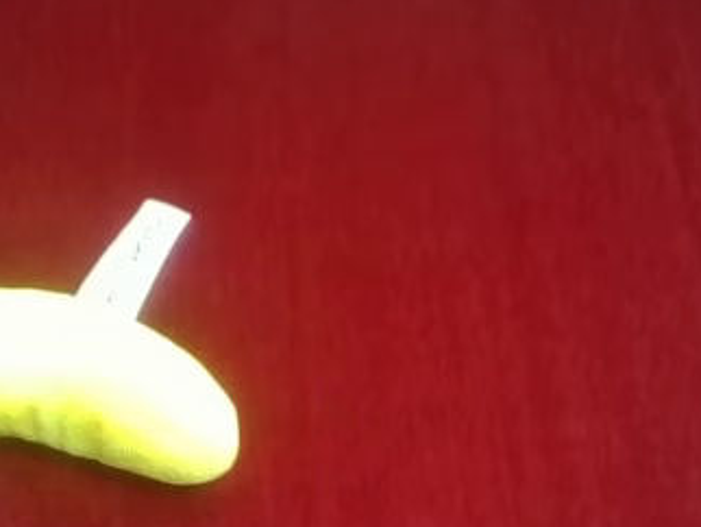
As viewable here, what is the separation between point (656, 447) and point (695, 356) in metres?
0.037

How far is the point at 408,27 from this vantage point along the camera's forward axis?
51.3 centimetres

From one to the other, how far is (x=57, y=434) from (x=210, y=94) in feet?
0.530

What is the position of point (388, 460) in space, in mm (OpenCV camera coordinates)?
(12, 59, 401)

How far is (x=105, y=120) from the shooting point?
0.482 metres

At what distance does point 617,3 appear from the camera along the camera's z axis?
0.523 m

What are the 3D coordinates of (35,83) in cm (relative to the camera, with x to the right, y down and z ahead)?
(-11.5, -6.6, 49.1)

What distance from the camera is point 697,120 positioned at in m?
0.487

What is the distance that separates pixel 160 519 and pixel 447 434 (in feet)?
0.299

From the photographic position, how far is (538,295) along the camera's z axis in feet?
1.444

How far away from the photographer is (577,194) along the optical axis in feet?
1.529

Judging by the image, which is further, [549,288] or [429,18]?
[429,18]

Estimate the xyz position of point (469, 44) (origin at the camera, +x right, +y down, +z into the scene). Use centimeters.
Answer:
(4.3, -8.0, 50.8)

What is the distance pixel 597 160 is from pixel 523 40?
2.42 inches

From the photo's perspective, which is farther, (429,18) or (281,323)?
(429,18)

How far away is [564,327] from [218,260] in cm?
11.5

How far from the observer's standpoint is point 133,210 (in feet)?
1.499

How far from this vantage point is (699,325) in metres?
0.435

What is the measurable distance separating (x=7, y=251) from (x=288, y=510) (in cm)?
13.6

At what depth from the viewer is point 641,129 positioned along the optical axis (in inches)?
19.08
